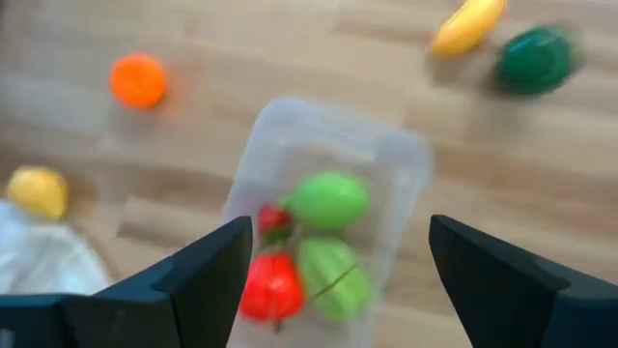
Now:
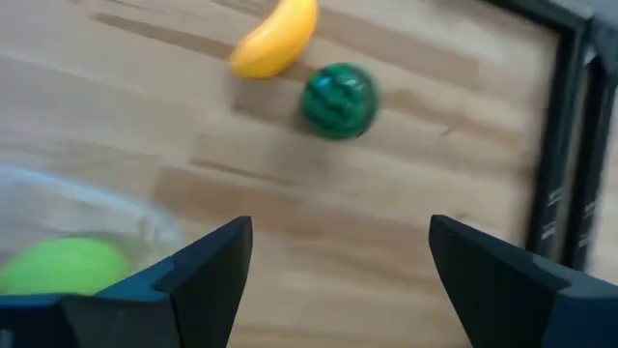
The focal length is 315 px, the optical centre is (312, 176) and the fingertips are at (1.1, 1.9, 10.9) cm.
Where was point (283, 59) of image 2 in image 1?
[476, 36]
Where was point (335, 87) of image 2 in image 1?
[533, 46]
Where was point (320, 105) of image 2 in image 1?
[518, 65]
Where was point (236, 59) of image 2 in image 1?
[436, 42]
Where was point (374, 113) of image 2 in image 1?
[572, 66]
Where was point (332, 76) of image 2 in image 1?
[529, 38]
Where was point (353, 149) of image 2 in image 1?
[545, 107]
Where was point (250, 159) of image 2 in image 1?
[449, 122]
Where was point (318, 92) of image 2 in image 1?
[514, 55]
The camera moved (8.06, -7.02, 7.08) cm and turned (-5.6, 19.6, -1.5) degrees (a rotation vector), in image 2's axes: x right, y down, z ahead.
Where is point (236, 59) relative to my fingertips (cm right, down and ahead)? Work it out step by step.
Same point in image 1: (436, 42)
Lens distortion: small
With the camera's turn undone = (436, 42) rotated by (5.6, -19.6, 1.5) degrees = (329, 17)
Parallax in x = 329 - 236 = 93 px
Pixels from centre = 329 - 312 = 17 px
Depth = (focal length · move right - pixels from centre · move ahead) / parallax = (315 · 8.06 - 17 · 7.08) / 93 = (2538.9 - 120.36) / 93 = 2418.54 / 93 = 26.0 cm
Right of the camera = (x - centre x) · depth / focal length = (236 - 312) · 26.0 / 315 = -6.3 cm
Down from the camera = (y - centre y) · depth / focal length = (59 - 176) · 26.0 / 315 = -9.7 cm
Offset = (right, down, depth) - fingertips = (-6.3, -9.7, 26.0) - (1.1, 1.9, 10.9) = (-7.4, -11.6, 15.1) cm
Between the fingers? no
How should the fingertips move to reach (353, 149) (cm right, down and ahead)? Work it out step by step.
Same point in image 1: (545, 107)
Lens distortion: small
With the camera's turn undone = (545, 107) rotated by (5.6, -19.6, 1.5) degrees = (413, 92)
Parallax in x = 413 - 353 = 60 px
Pixels from centre = 413 - 312 = 101 px
Depth = (focal length · move right - pixels from centre · move ahead) / parallax = (315 · 8.06 - 101 · 7.08) / 60 = (2538.9 - 715.08) / 60 = 1823.82 / 60 = 30.4 cm
Right of the camera = (x - centre x) · depth / focal length = (353 - 312) · 30.4 / 315 = 4.0 cm
Down from the camera = (y - centre y) · depth / focal length = (149 - 176) · 30.4 / 315 = -2.6 cm
Offset = (right, down, depth) - fingertips = (4.0, -2.6, 30.4) - (1.1, 1.9, 10.9) = (2.9, -4.5, 19.5) cm
Between the fingers? no
